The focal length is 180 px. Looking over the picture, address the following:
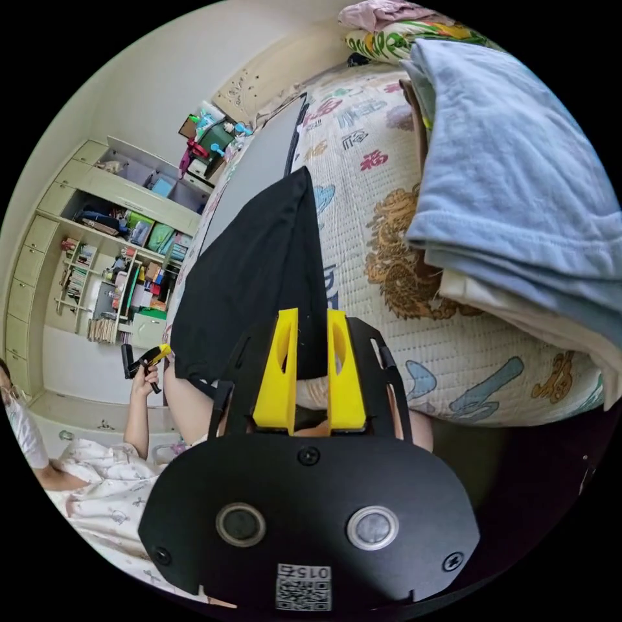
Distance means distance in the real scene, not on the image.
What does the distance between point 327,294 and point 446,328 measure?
0.140 m

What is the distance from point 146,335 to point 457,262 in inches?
110.26

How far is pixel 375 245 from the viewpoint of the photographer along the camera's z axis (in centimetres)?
19.6

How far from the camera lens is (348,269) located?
215 millimetres

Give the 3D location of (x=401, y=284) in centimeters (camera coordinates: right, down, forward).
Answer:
(9.5, -3.4, 17.1)

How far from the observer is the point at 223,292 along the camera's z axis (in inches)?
14.62

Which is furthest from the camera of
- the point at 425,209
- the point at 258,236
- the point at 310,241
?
the point at 258,236

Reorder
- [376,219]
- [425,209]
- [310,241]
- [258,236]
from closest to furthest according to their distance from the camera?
[425,209] → [376,219] → [310,241] → [258,236]

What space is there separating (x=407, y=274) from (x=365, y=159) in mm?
235

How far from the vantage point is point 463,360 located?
4.91 inches

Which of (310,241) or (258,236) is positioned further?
(258,236)

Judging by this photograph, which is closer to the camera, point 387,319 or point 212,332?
point 387,319

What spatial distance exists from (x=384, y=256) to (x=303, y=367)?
6.41 inches

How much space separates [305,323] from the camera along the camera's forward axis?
234 mm

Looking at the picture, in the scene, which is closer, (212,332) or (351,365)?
(351,365)

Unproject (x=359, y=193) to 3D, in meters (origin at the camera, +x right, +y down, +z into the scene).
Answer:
(0.075, -0.184, 0.228)

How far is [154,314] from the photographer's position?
6.626 ft

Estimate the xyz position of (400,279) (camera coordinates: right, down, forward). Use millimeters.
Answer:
(95, -40, 172)

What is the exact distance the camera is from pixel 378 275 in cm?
18.7

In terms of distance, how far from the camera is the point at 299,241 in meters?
0.270

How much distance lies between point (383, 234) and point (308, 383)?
0.661ft

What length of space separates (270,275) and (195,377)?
346 millimetres

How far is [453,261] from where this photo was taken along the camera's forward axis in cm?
9.2
